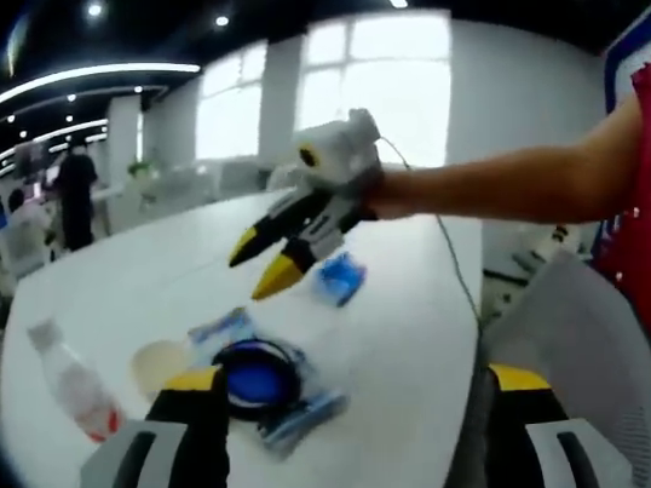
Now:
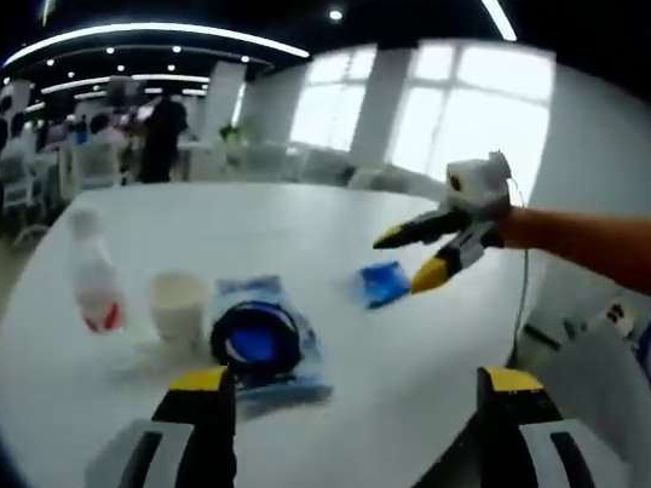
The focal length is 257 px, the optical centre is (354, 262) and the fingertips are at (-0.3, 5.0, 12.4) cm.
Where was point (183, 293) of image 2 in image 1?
[169, 364]
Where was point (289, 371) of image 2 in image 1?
[298, 397]
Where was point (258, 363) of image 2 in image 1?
[267, 403]
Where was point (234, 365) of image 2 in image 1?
[245, 412]
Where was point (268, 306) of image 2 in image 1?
[247, 343]
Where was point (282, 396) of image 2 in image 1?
[304, 424]
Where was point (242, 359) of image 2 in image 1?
[251, 404]
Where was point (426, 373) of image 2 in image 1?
[414, 351]
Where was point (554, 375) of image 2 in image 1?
[533, 315]
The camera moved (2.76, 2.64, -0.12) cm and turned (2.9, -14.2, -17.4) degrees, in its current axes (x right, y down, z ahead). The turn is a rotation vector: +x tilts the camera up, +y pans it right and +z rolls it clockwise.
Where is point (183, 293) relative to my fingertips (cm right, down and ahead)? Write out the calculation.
Match in image 1: (169, 364)
Lens distortion: too large to triangulate
Depth by eye: about 22.1 cm
Right of the camera: about -17.6 cm
Down from the camera: about 3.2 cm
From the fingertips = (right, down, depth) - fingertips = (-17.6, 3.2, 22.1) - (-0.3, 5.0, 12.4) = (-17.3, -1.8, 9.7) cm
Would closing now pinch that exact spot? no
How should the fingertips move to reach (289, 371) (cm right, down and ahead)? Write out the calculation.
Match in image 1: (298, 397)
Lens distortion: too large to triangulate
Depth by eye: about 25.6 cm
Right of the camera: about -7.0 cm
Down from the camera: about 11.8 cm
From the fingertips = (right, down, depth) - fingertips = (-7.0, 11.8, 25.6) - (-0.3, 5.0, 12.4) = (-6.7, 6.8, 13.2) cm
Would closing now pinch that exact spot? no
